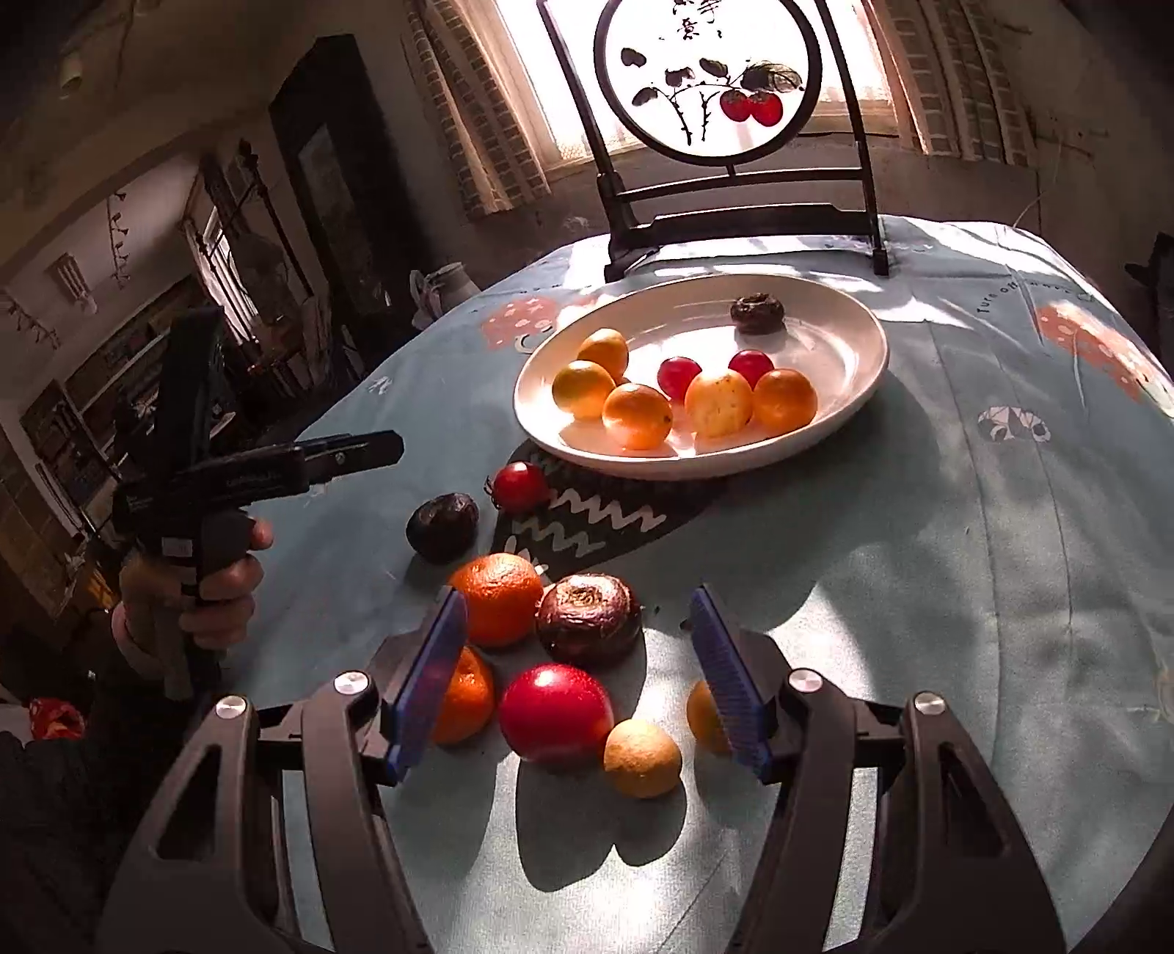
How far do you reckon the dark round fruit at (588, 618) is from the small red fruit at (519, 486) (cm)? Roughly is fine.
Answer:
Roughly 10 cm
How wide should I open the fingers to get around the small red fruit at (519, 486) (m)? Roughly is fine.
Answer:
Roughly 0.03 m
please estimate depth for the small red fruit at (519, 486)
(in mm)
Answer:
Roughly 250 mm
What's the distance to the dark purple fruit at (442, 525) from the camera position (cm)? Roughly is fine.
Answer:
Roughly 24 cm
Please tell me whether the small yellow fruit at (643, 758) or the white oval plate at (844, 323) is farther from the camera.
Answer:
The white oval plate
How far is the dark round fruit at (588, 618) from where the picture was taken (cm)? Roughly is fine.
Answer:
Roughly 16 cm
